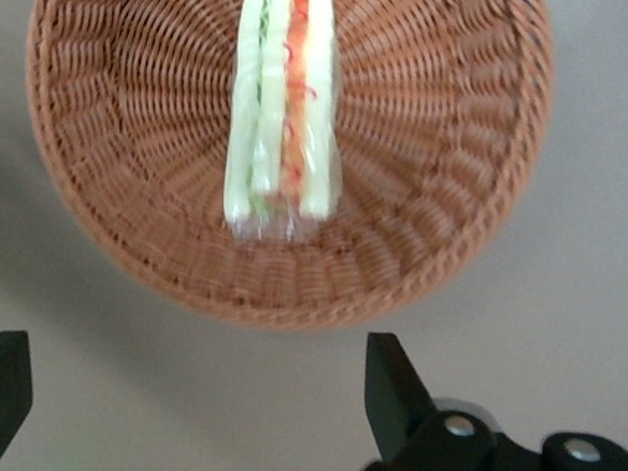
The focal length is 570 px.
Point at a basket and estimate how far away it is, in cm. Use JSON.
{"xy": [418, 239], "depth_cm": 35.0}
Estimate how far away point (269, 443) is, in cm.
45.9
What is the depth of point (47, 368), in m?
0.47
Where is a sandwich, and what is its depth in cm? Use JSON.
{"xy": [284, 97], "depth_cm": 28.0}
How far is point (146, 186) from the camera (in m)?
0.39
